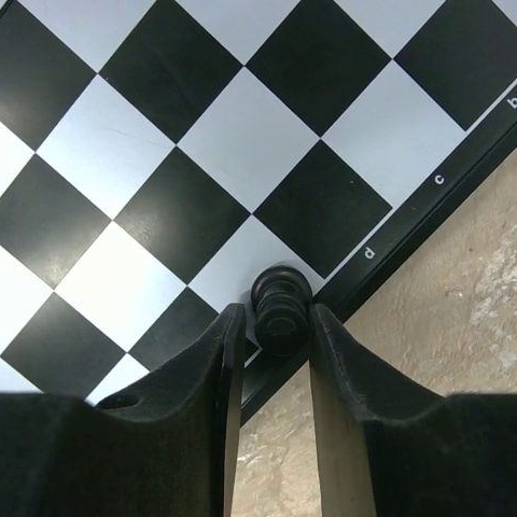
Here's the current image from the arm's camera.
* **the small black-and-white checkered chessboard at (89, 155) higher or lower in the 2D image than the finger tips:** higher
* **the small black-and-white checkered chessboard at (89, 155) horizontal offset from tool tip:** left by 5.8 cm
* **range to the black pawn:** 14.3 cm
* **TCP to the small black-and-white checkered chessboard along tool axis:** 3.6 cm
